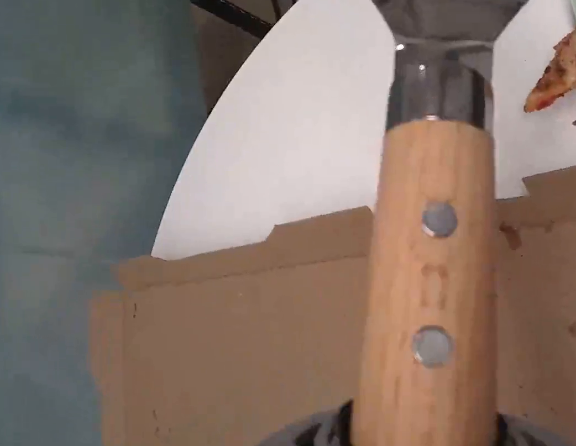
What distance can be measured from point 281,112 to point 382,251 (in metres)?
0.451

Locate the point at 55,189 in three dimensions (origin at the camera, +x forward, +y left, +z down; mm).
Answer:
(917, 373, -54)

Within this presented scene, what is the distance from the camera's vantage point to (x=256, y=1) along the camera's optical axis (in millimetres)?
1977

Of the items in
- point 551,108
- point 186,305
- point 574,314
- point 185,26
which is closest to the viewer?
point 574,314

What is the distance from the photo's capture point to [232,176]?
597 mm

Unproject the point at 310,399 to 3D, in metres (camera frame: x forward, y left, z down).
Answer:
(0.445, -0.014, 0.146)

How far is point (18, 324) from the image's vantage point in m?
0.774

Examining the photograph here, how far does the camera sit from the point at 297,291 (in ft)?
1.567

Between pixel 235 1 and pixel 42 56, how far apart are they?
119.0cm

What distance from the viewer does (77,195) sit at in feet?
3.081

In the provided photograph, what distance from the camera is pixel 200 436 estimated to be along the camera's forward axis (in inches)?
21.65

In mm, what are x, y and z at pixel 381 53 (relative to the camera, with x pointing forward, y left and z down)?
(459, -76, -146)

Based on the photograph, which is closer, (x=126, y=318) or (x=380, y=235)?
(x=380, y=235)

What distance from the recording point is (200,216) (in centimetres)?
62.9

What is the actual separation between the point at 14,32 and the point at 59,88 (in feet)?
0.432

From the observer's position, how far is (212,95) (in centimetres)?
203.4

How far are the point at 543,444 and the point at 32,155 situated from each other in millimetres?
959

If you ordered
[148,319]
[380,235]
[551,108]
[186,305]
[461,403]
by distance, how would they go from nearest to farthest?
[461,403] → [380,235] → [551,108] → [186,305] → [148,319]

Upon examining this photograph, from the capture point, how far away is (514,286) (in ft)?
1.063

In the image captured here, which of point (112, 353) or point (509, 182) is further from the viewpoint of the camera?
point (112, 353)

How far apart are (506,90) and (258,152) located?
278 mm

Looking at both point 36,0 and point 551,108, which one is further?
point 36,0

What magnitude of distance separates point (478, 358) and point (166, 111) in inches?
45.25
